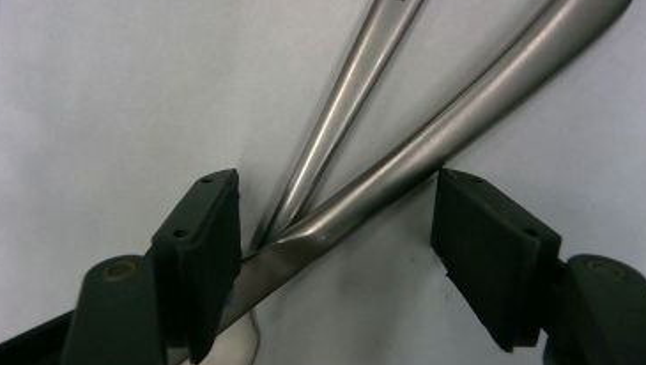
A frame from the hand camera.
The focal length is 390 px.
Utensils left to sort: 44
- When you look at this picture and think about how far things are from the camera, which would you say is nearer, point 507,250 or point 317,289?
= point 507,250
- Tell me the distance from the viewpoint to point 471,112. Use centimetres. Number only.
= 10.3
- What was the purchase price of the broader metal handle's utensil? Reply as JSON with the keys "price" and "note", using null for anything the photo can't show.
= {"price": null, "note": "The photo does not show what it cost."}
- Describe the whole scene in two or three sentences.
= Shiny silver metal utensils lie across each other on a plain, pale surface. Black parts of a gripper reach in from the lower left and lower right.
- distance from camera to the broader handle @ 484,91? Use centimetres. Number only.
= 10.3
- What's the distance to the thinner handle @ 358,73 from the camera position? Use centimetres. Number only.
= 10.5
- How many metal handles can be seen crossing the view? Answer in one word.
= Two
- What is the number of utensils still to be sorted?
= There are 44 utensils left to sort.
